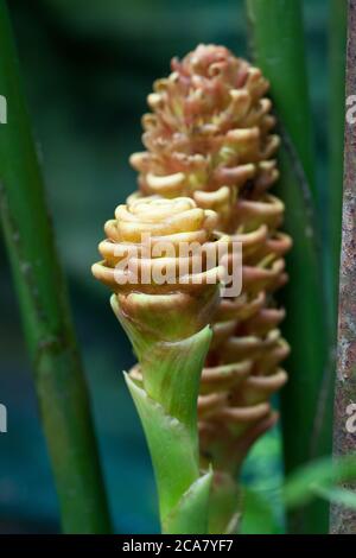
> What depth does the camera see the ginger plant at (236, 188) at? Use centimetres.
I'd say 71.0 cm.
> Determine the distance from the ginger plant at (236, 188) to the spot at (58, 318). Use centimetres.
That's roughly 11.9 cm.
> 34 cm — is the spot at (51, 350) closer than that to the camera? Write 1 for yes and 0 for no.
0
